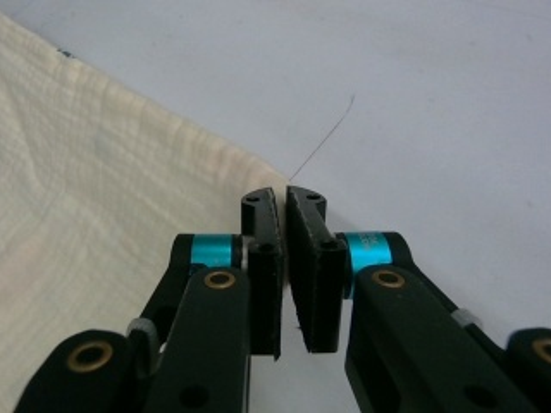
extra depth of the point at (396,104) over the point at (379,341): 125 millimeters.
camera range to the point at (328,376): 135 millimeters.
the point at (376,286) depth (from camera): 69 millimeters.
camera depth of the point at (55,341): 160 millimeters.
